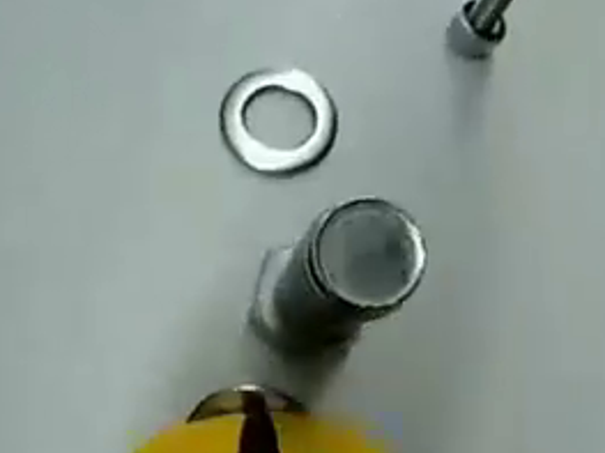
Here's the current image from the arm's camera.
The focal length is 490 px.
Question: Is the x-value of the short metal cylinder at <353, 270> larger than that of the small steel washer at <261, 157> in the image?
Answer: Yes

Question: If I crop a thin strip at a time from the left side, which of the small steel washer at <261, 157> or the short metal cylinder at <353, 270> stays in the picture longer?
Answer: The short metal cylinder

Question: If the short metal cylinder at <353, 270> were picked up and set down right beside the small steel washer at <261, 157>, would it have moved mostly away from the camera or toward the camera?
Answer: Away from the camera

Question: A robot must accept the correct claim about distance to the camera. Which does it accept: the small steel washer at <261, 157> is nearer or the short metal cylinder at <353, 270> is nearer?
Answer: The short metal cylinder is nearer

